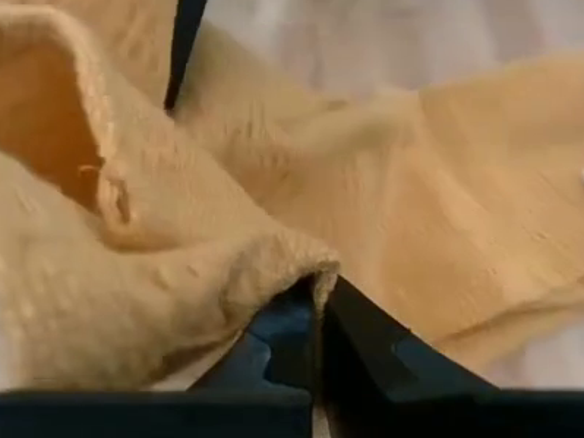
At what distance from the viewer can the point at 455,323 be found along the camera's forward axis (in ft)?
0.879

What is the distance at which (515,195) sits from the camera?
12.00 inches

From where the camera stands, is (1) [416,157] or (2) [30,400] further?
(1) [416,157]

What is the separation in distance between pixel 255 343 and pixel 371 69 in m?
0.305

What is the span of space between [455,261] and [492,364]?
0.060m

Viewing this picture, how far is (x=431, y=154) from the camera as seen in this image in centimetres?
30.8

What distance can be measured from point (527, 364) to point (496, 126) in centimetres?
15.1

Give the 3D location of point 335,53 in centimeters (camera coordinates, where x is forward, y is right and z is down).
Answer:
(34.4, 3.1, -12.0)

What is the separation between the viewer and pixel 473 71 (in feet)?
1.132

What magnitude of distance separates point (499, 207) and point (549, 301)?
6.2 centimetres

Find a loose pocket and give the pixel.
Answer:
(19, 119)

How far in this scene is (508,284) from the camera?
10.90 inches

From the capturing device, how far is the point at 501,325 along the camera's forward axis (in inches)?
10.90

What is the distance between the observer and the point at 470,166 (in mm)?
310

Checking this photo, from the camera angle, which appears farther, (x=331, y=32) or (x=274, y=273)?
(x=331, y=32)

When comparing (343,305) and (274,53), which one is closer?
(343,305)

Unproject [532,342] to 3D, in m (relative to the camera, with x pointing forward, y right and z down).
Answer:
(0.277, 0.138, 0.071)

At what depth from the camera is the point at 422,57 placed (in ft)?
1.142
